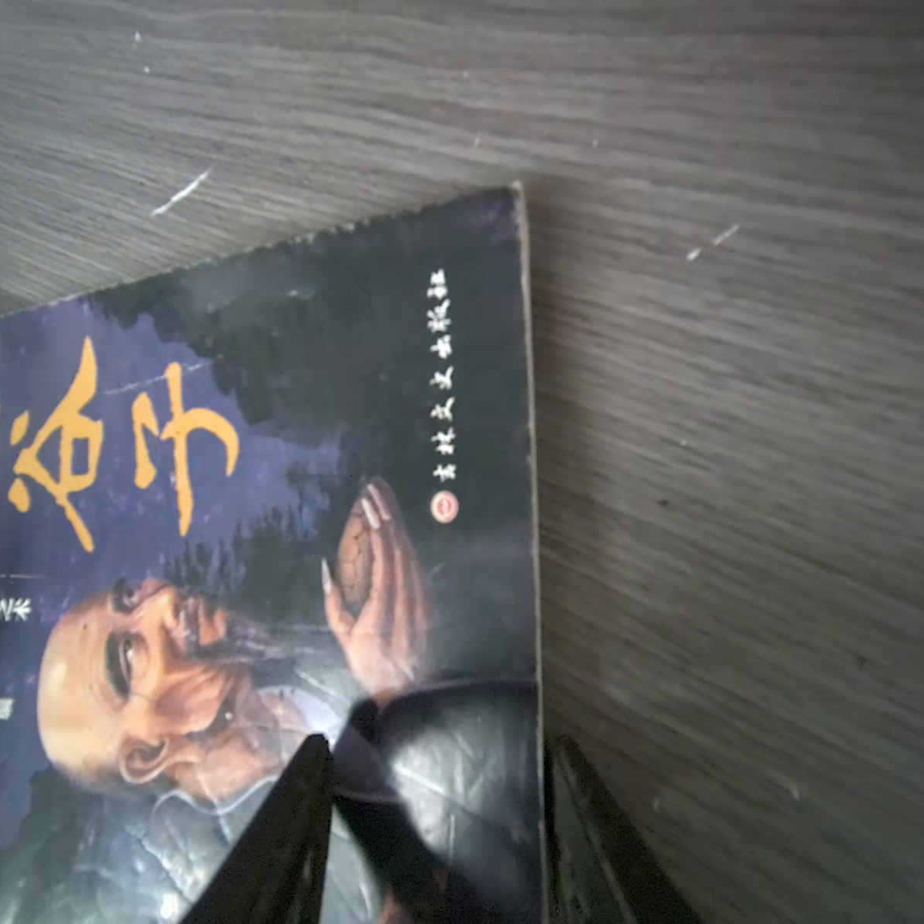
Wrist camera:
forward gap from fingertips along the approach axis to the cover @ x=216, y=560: 1.2 in.
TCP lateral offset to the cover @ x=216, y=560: 1.9 in to the left.
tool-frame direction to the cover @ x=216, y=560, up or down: Up.
